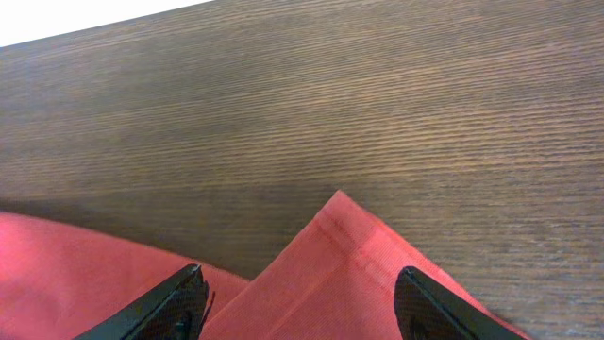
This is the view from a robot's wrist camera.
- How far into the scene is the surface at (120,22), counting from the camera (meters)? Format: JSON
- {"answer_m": 0.249}
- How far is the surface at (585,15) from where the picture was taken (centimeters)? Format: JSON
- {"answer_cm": 15.8}
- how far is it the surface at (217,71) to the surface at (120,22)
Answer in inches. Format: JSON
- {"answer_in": 4.6}
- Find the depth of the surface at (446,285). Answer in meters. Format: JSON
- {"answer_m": 0.130}
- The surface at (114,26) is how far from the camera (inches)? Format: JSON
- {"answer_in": 9.8}
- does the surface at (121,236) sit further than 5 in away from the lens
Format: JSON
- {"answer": true}
